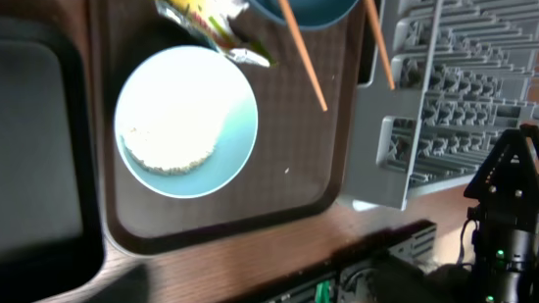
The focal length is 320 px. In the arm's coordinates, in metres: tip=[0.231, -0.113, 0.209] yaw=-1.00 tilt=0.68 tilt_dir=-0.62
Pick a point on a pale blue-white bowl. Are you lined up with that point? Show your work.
Pale blue-white bowl: pixel (187, 71)
Going straight down, the gripper lands at: (106, 158)
Error right in the image ≈ 0.070 m
Error up in the image ≈ 0.072 m
Image right, in the arm's axes = (cos(yaw), sin(yaw)) = (cos(-1.00), sin(-1.00)) = (0.540, -0.841)
Image up, in the arm's axes = (-sin(yaw), cos(yaw)) = (0.841, 0.540)
Move = error right × image right + error up × image up = 0.070 × (0.540, -0.841) + 0.072 × (0.841, 0.540) = (0.098, -0.020) m
Target = tip + move = (0.231, -0.113) + (0.098, -0.020) = (0.329, -0.133) m
Length of the move = √(0.098² + (-0.020)²) = 0.100 m
Lined up (within 0.02 m)? 0.100 ≥ 0.02, so no
